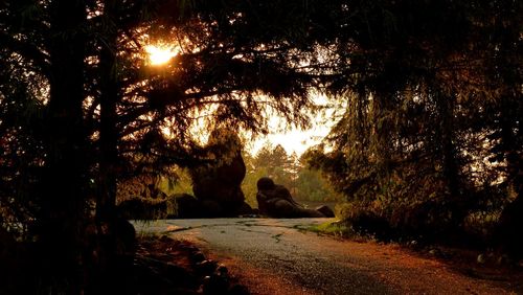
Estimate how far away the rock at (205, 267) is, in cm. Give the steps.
Endpoints: (195, 270), (218, 265)
Physical span: about 38.3 cm
Span in pixels = sqrt((218 - 195)^2 + (270 - 265)^2) = 24 px
Focal length: about 390 px
Distance = focal length * physical span / span in pixels = 390 * 38.3 / 24 = 622.4 cm
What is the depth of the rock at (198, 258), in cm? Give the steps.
Endpoints: (189, 261), (203, 254)
Physical span: about 30.0 cm
Span in pixels = sqrt((203 - 189)^2 + (261 - 254)^2) = 16 px
Distance = focal length * physical span / span in pixels = 390 * 30.0 / 16 = 731.2 cm
